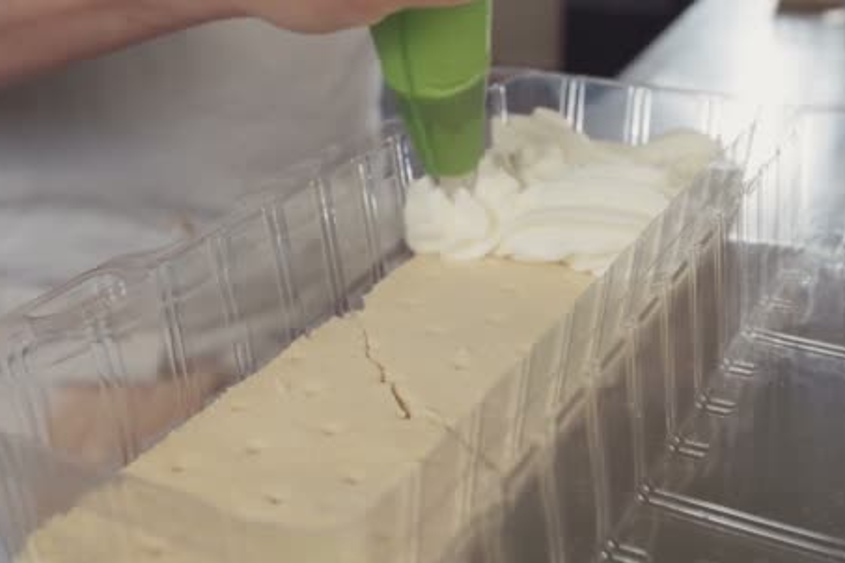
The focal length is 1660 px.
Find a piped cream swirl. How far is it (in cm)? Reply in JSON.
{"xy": [554, 196], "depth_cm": 62.5}
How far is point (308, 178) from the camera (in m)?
0.639
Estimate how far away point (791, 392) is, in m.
0.601
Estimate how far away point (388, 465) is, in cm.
50.9
